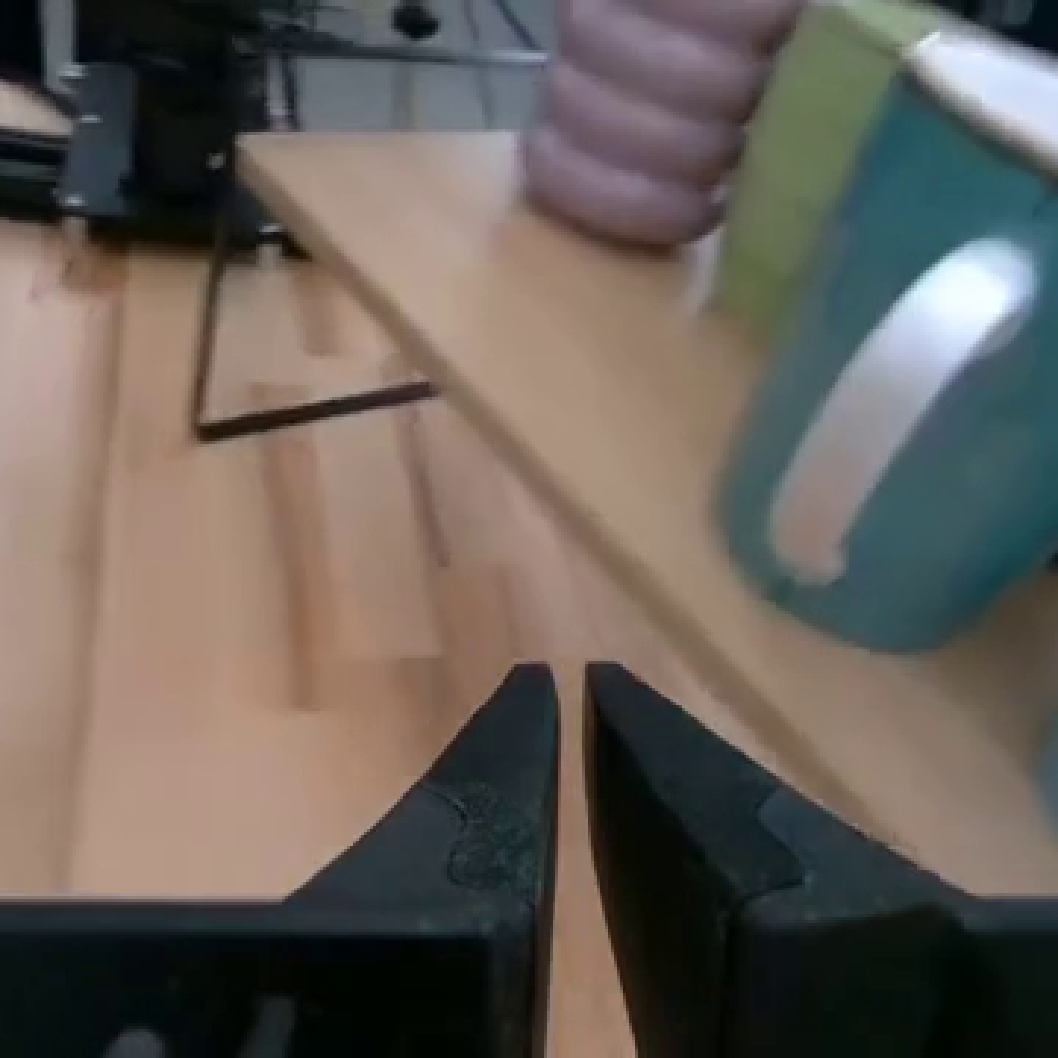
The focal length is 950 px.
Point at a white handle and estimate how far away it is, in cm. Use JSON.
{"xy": [953, 318], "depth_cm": 16.0}
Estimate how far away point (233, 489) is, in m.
0.429
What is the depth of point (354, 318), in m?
0.552
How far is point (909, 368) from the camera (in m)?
0.161
